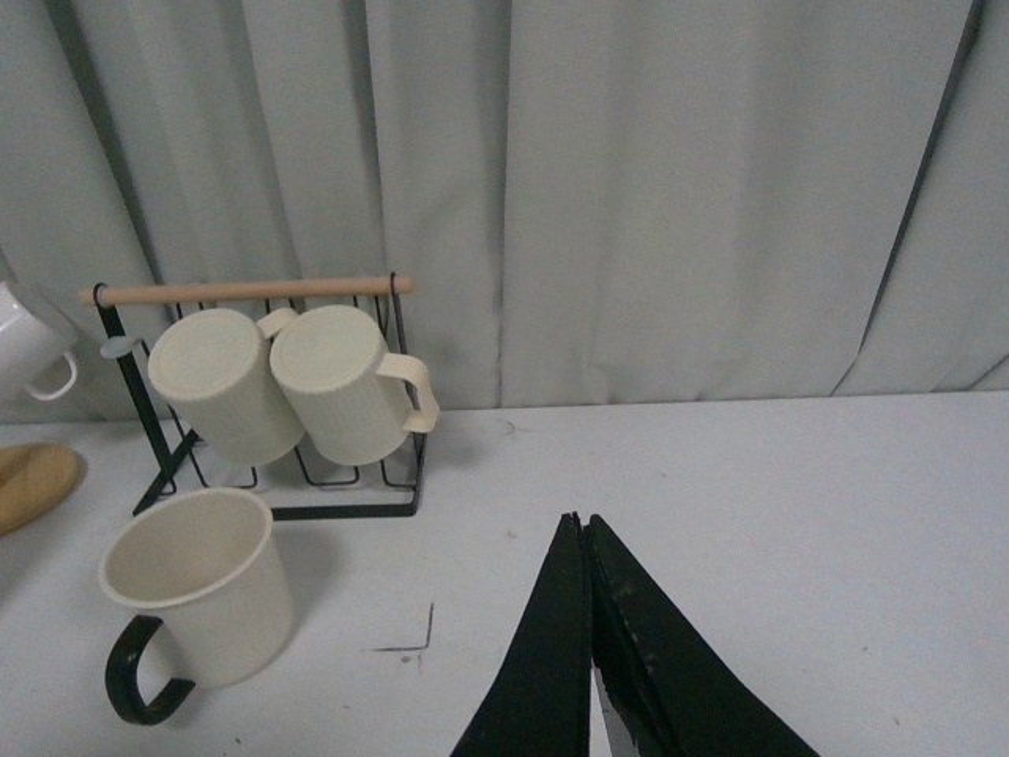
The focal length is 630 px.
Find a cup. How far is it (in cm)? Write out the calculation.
Location: (194, 566)
Opposite edges: (165, 502), (208, 686)
Size in the image = sqrt((208 - 165)^2 + (686 - 502)^2) = 189 px
Real size ≈ 11.3 cm
Depth = focal length * real size / size in the image = 630 * 11.3 / 189 = 37.7 cm
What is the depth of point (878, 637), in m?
0.401
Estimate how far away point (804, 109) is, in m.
0.456
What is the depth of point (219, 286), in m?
0.463
